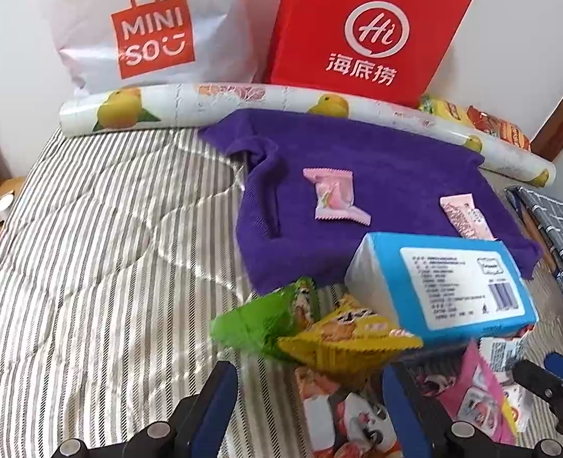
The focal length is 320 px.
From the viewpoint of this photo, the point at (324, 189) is 29.3 cm away.
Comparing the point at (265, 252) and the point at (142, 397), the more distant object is the point at (265, 252).
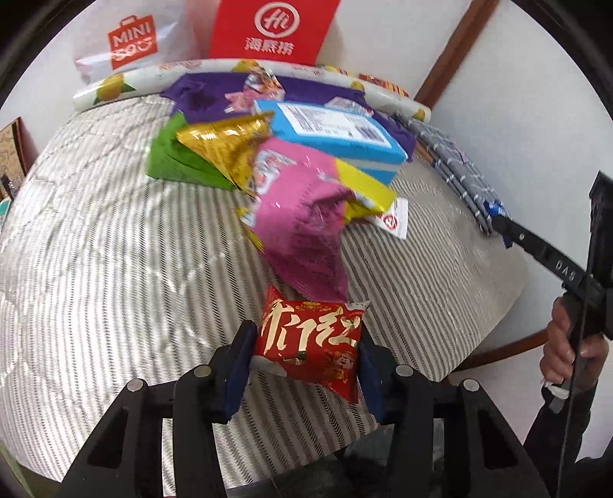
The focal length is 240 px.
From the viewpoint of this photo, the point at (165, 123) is 22.7 cm away.
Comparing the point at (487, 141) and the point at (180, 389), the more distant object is the point at (487, 141).
